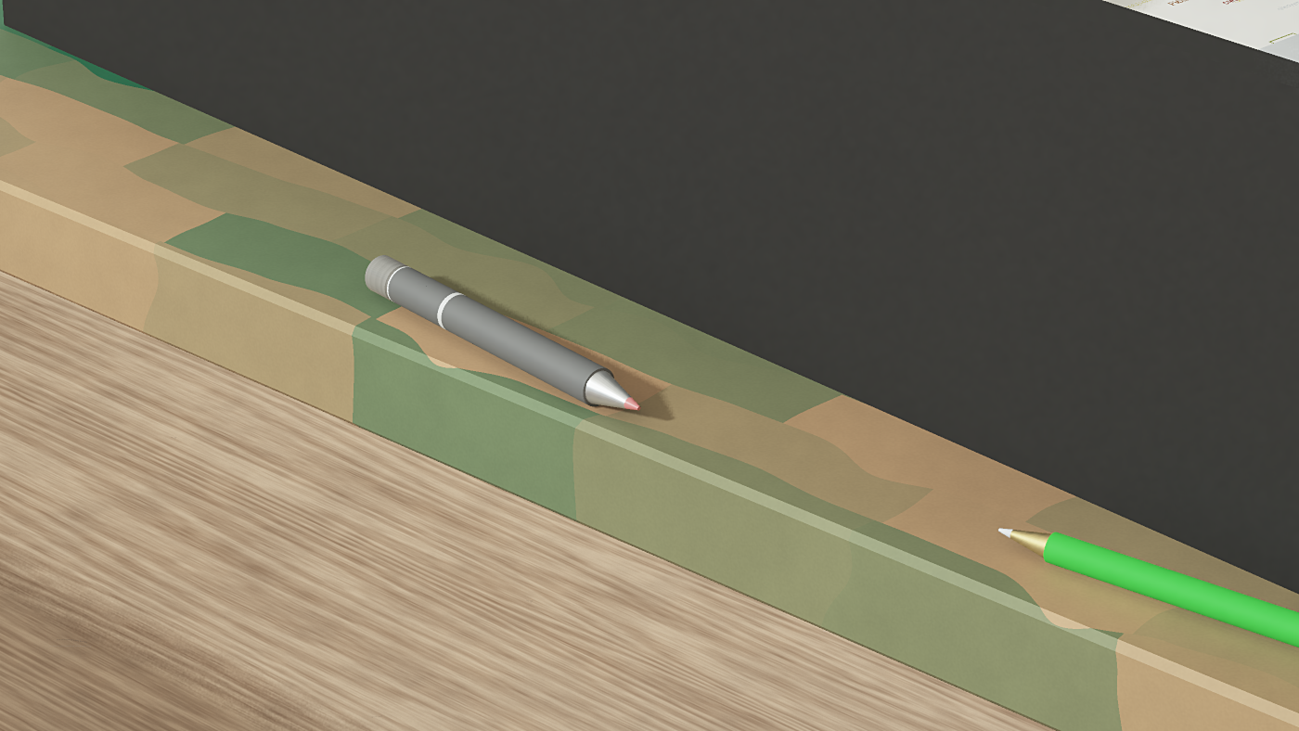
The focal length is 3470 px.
Question: So how far away from us is the pen at (496, 334) in this picture? Roughly is fine. Answer in a sentence.
Answer: I'd estimate 900mm.

Question: So how far away from us is the spot at pixel (610, 216) in this picture? Roughly is fine. Answer in a sentence.
Answer: I'd estimate 936mm.

Question: So how far away from us is the spot at pixel (778, 474) in this picture? Roughly is fine. Answer in a sentence.
Answer: I'd estimate 848mm.

Question: So how far away from us is the spot at pixel (452, 313) in this picture? Roughly is fine. Answer in a sentence.
Answer: I'd estimate 912mm.

Question: So how far away from us is the spot at pixel (1226, 444) in this picture? Roughly is fine. Answer in a sentence.
Answer: I'd estimate 799mm.

Question: So how far away from us is the spot at pixel (1007, 101) in this picture? Roughly is fine. Answer in a sentence.
Answer: I'd estimate 818mm.

